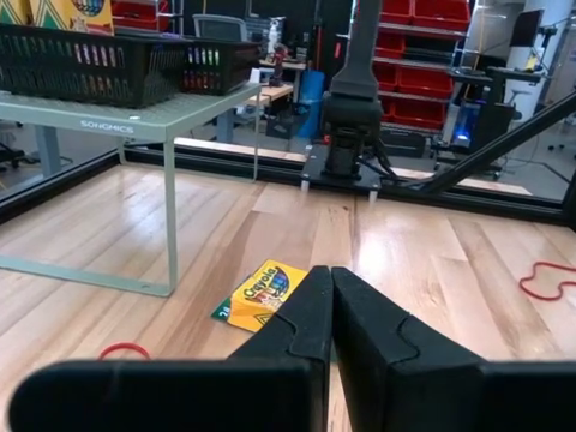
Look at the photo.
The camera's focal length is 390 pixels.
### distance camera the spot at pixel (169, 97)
380 millimetres

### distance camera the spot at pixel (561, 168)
3478 millimetres

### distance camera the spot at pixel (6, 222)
435 millimetres

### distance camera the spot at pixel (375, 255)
450 millimetres

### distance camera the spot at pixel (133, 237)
436 millimetres

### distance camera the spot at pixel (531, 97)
3598 millimetres

